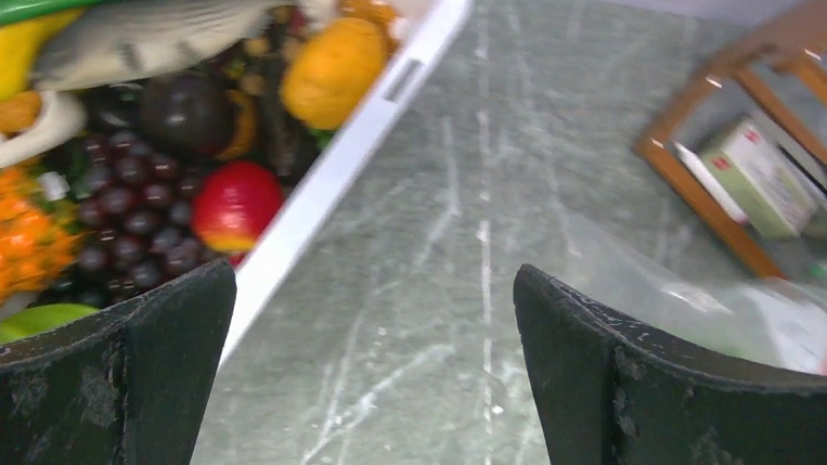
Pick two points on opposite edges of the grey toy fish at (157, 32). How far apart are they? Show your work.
Actual size ≈ 17.7 cm
Edges: (35, 61), (293, 1)
Size in the image = √((293 − 35)² + (61 − 1)²) = 265 px
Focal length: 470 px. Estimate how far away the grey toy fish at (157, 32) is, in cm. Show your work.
Distance = focal length × actual size ÷ size in the image = 470 × 17.7 ÷ 265 = 31.4 cm
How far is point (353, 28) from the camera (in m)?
0.332
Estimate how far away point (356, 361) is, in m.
0.409
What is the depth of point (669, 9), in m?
0.556
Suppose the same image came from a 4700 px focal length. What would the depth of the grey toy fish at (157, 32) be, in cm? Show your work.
Distance = focal length × actual size ÷ size in the image = 4700 × 17.7 ÷ 265 = 313.9 cm
